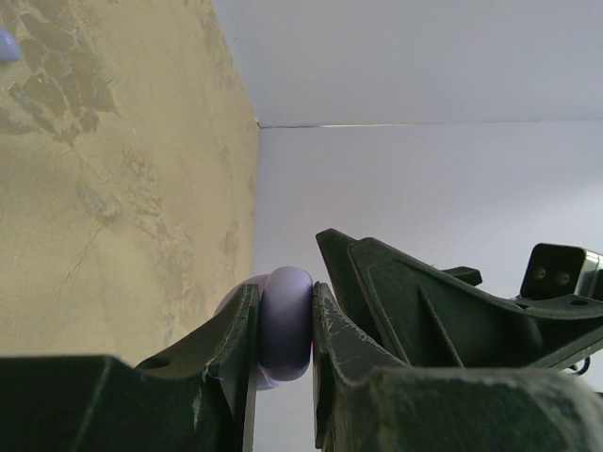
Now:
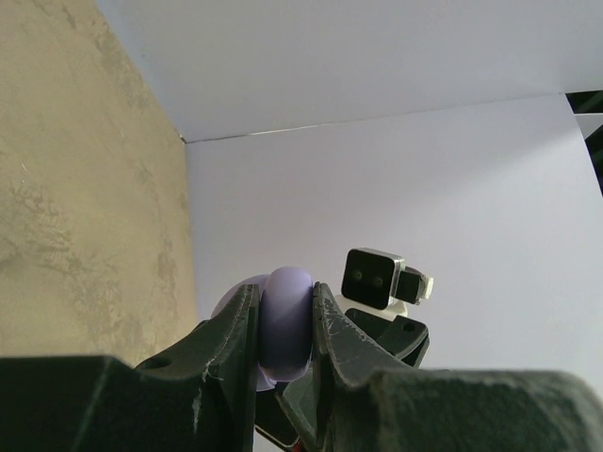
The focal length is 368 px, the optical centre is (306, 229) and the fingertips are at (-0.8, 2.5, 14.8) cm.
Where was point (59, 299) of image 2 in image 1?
[146, 261]
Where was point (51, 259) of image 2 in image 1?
[144, 222]
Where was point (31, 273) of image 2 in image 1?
[128, 232]
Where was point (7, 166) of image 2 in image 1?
[122, 128]
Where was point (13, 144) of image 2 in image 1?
[129, 109]
